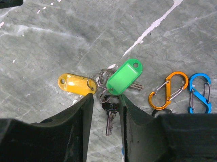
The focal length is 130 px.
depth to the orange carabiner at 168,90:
14.6 centimeters.
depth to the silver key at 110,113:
16.2 centimeters.
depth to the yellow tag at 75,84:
16.1 centimeters.
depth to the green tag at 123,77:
15.3 centimeters.
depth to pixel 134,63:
15.3 centimeters.
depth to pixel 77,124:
8.4 centimeters.
